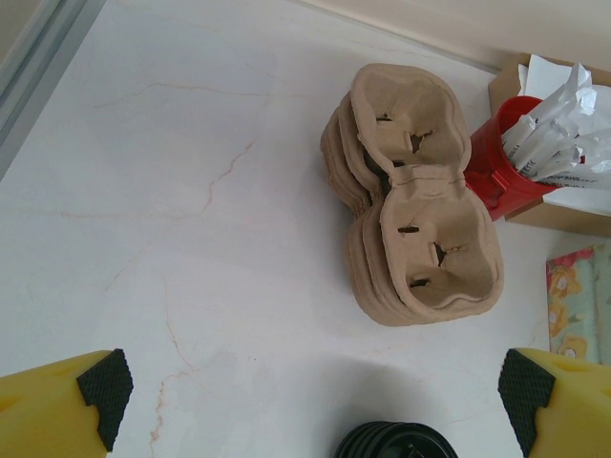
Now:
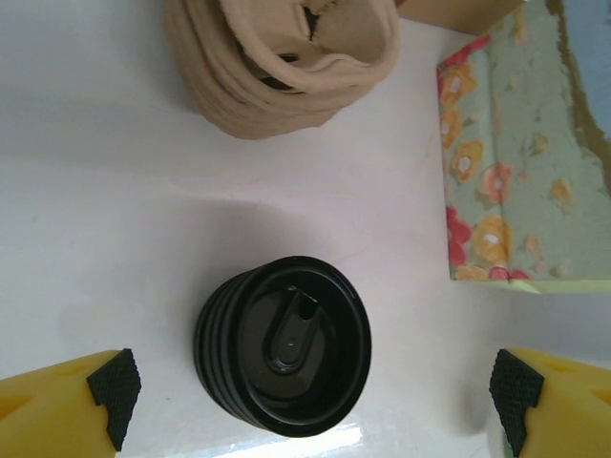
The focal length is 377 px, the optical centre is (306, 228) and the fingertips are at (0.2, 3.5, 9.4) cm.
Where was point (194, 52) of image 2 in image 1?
[364, 278]
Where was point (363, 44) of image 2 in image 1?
[476, 278]
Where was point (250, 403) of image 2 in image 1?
out of view
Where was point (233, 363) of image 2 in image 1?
out of view
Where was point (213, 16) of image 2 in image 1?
[382, 268]
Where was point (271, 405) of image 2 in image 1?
out of view
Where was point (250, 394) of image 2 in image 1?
out of view
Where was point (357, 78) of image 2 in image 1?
[470, 312]
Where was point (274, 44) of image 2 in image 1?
[414, 271]
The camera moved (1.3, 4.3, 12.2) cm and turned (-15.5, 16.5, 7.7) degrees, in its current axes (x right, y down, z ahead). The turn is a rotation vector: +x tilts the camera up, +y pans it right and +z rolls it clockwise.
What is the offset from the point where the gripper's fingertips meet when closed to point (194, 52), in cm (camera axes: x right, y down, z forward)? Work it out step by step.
Same point in image 1: (364, 278)
Lens distortion: small
With the camera's turn undone = (364, 278) rotated by (15.5, -16.5, -7.7) degrees = (254, 174)
Shift in y = 174 − 52 = 122 px
Pixels from centre = 174 − 228 = -54 px
Depth = (focal length × move down − pixels from centre × move ahead) ÷ shift = (377 × 4.3 − (-54) × 12.2) ÷ 122 = (1621.1 − (-658.8)) ÷ 122 = 2279.9 ÷ 122 = 18.7 cm
Right of the camera = (x − centre x) × depth ÷ focal length = (194 − 306) × 18.7 ÷ 377 = -5.6 cm
Down from the camera = (y − centre y) × depth ÷ focal length = (52 − 228) × 18.7 ÷ 377 = -8.7 cm
From the fingertips = (right, down, depth) − fingertips = (-5.6, -8.7, 18.7) − (0.2, 3.5, 9.4) = (-5.8, -12.2, 9.3) cm
Would closing now pinch that exact spot? no
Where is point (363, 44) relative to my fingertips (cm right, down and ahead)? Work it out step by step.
Same point in image 1: (476, 278)
Lens distortion: small
With the camera's turn undone = (476, 278) rotated by (15.5, -16.5, -7.7) degrees = (356, 160)
Shift in y = 160 − 44 = 116 px
Pixels from centre = 160 − 228 = -68 px
Depth = (focal length × move down − pixels from centre × move ahead) ÷ shift = (377 × 4.3 − (-68) × 12.2) ÷ 116 = (1621.1 − (-829.6)) ÷ 116 = 2450.7 ÷ 116 = 21.1 cm
Right of the camera = (x − centre x) × depth ÷ focal length = (363 − 306) × 21.1 ÷ 377 = 3.2 cm
Down from the camera = (y − centre y) × depth ÷ focal length = (44 − 228) × 21.1 ÷ 377 = -10.3 cm
From the fingertips = (right, down, depth) − fingertips = (3.2, -10.3, 21.1) − (0.2, 3.5, 9.4) = (3.0, -13.8, 11.7) cm
Would closing now pinch that exact spot? no
